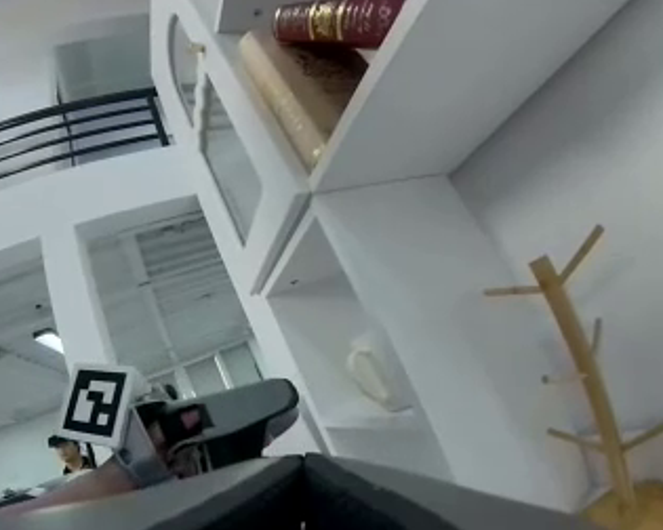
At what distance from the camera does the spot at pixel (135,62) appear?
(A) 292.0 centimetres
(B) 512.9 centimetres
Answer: (A) 292.0 centimetres
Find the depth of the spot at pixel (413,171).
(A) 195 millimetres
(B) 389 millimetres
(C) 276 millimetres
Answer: (B) 389 millimetres
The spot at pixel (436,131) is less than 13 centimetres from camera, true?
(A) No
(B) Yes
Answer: (A) No
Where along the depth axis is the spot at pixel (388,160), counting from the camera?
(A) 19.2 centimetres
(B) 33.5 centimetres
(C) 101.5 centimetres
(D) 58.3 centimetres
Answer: (B) 33.5 centimetres
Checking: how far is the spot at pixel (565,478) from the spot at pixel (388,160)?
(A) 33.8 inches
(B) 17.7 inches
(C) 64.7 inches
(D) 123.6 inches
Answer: (B) 17.7 inches
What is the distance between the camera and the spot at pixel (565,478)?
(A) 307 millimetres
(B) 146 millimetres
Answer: (A) 307 millimetres
